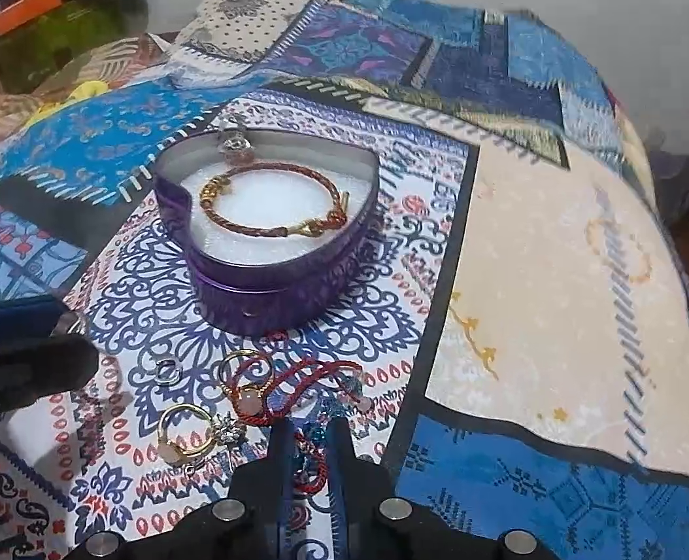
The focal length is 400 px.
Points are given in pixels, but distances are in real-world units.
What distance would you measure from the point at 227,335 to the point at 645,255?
0.264 m

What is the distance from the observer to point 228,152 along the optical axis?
187 mm

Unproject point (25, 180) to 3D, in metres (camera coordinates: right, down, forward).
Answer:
(-0.218, -0.079, 0.212)

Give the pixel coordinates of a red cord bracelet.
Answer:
(312, 469)

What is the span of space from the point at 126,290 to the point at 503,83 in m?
0.584

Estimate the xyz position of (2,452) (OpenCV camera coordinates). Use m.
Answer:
(-0.127, 0.060, 0.100)

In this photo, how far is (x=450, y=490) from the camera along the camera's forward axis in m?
0.108

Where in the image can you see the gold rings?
(185, 433)

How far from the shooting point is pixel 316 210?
169 mm

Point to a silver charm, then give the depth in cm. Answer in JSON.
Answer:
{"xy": [234, 143], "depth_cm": 18.7}

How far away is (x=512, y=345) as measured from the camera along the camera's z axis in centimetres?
16.0

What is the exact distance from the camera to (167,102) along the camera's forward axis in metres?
0.308

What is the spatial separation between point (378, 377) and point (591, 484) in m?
0.092

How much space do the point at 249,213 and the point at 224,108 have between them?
0.468 ft

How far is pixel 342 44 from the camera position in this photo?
0.519m

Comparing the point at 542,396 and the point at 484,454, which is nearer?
the point at 484,454

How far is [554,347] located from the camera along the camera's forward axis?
0.528ft

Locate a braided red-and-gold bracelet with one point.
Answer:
(276,201)

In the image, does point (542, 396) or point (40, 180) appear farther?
point (40, 180)

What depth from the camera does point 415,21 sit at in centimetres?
63.0

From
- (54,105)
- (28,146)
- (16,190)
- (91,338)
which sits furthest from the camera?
(54,105)
